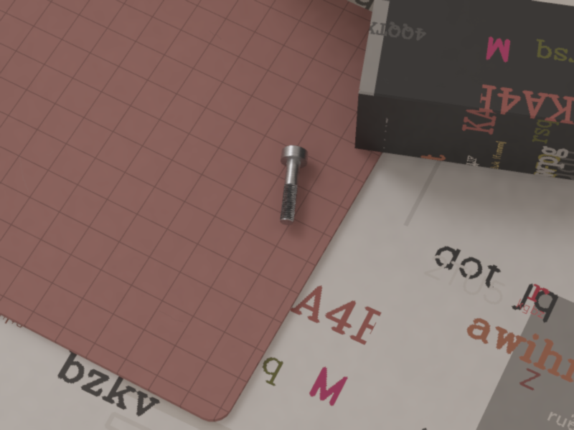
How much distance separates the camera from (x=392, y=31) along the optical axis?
0.718 meters

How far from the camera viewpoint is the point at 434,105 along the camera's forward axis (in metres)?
0.705

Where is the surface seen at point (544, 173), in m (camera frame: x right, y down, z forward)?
(0.109, -0.017, 0.740)

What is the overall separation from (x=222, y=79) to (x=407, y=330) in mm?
141

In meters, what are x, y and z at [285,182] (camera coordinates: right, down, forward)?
(-0.001, -0.014, 0.734)

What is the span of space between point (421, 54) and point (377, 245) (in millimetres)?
82

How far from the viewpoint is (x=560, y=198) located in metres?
0.741

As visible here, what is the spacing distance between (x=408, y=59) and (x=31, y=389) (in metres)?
0.203

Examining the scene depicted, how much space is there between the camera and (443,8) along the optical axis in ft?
2.374

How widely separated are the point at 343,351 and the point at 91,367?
0.336 feet

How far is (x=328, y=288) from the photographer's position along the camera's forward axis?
723mm

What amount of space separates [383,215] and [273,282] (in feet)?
0.186

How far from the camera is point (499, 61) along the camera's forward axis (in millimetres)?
712

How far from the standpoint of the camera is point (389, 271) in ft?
2.383

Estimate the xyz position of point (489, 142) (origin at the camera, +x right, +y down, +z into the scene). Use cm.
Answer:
(8.4, -3.0, 72.4)

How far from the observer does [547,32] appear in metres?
0.718

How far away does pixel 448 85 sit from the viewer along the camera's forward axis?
0.707 meters

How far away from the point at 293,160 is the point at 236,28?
0.076 meters
